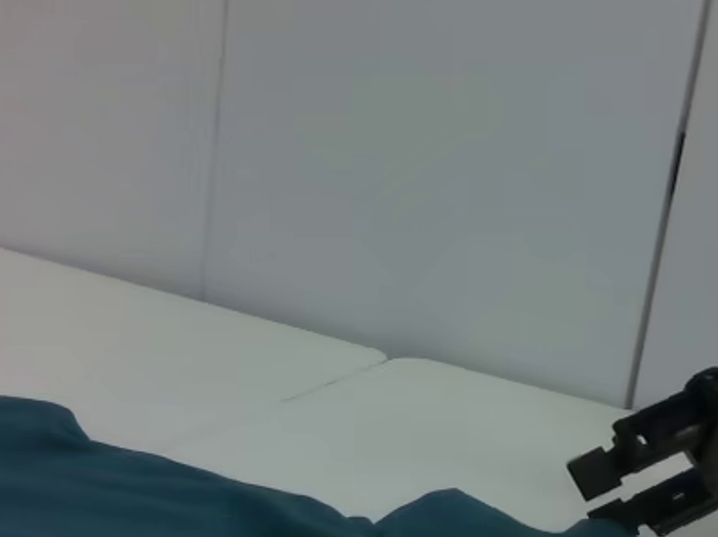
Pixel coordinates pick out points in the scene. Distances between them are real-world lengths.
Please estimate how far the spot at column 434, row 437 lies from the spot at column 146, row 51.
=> 47.6 cm
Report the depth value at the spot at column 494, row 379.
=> 86.5 cm
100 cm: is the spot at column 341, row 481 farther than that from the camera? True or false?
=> false
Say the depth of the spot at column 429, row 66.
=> 87.7 cm
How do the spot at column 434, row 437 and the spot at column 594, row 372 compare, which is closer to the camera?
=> the spot at column 434, row 437
